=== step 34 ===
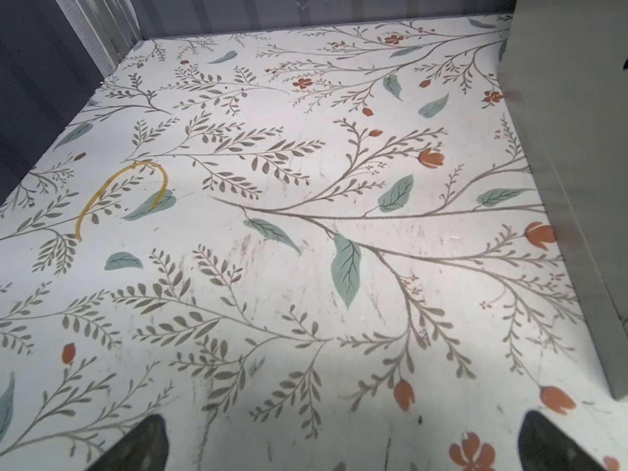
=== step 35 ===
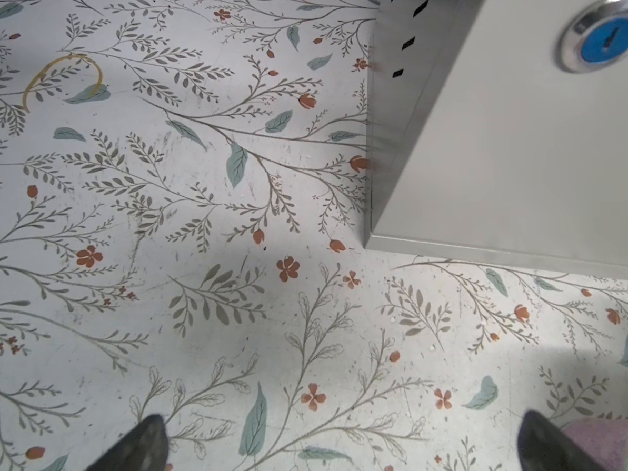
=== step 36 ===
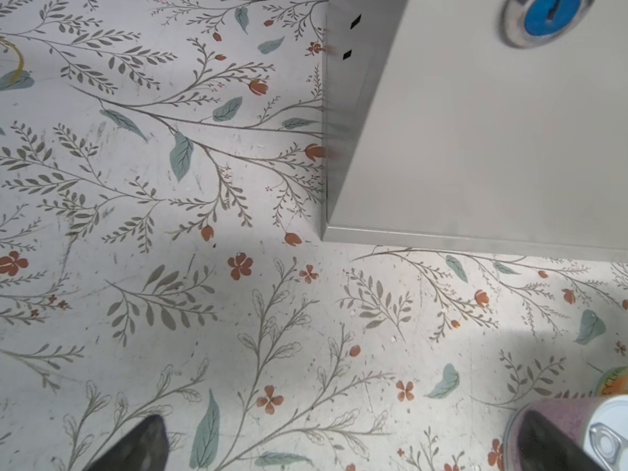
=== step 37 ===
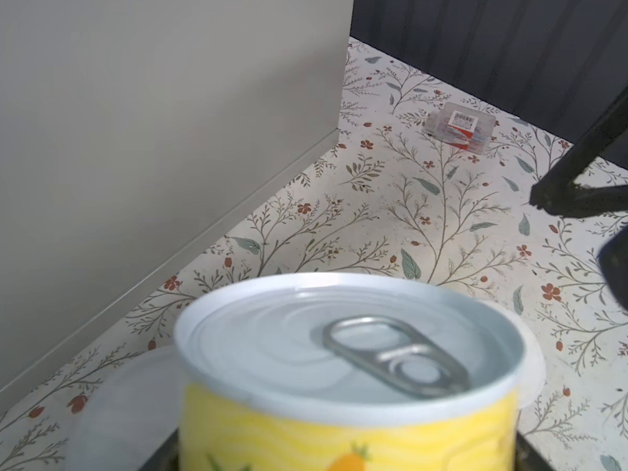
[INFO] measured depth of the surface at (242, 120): 0.283 meters
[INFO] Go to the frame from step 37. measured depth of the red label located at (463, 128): 0.421 meters
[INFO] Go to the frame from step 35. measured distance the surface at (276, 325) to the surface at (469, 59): 0.178 meters
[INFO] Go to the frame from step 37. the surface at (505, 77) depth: 0.531 meters
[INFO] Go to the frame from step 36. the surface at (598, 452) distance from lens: 0.162 meters
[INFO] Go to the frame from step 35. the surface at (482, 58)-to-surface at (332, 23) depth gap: 0.244 meters
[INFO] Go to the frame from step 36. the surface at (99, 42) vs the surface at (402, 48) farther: the surface at (99, 42)
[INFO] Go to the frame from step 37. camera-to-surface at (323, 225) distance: 0.354 meters
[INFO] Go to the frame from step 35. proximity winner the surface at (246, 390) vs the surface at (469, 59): the surface at (469, 59)
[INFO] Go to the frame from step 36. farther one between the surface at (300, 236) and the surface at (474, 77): the surface at (300, 236)
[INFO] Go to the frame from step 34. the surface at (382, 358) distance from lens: 0.149 meters
